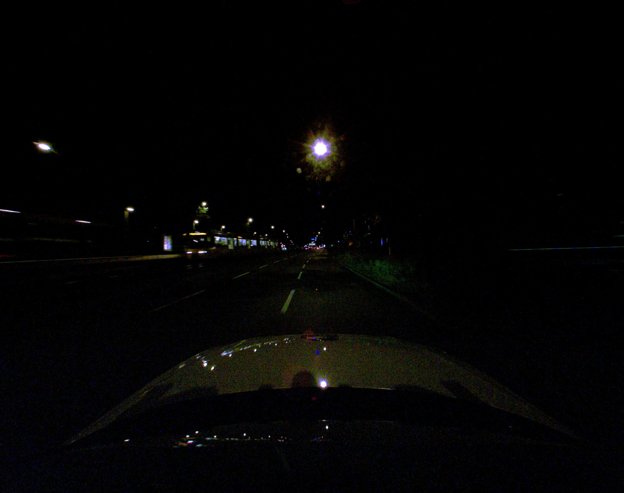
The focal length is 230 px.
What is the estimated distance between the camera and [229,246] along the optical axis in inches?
1210

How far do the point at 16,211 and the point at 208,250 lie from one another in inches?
563

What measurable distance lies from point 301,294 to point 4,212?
1669 centimetres

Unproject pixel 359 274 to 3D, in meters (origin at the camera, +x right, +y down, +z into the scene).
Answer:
(2.27, 1.51, 12.34)

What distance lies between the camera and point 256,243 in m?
43.7

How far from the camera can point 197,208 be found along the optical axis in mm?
48450

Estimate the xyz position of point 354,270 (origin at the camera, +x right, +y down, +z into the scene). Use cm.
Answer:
(227, 149, 1402)

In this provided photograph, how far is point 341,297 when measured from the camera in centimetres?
703

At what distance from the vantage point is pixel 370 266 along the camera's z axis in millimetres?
12868

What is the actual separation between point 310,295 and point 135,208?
3916 cm

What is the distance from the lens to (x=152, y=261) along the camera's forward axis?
21.7 meters

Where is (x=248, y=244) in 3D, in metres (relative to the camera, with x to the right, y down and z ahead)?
(-11.23, -0.10, 38.40)

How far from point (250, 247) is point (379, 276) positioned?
32.7 m

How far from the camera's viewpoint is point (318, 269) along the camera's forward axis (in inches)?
643

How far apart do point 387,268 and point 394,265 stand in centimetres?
85

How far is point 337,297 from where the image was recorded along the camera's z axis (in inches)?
278

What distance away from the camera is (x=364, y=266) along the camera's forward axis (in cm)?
1348
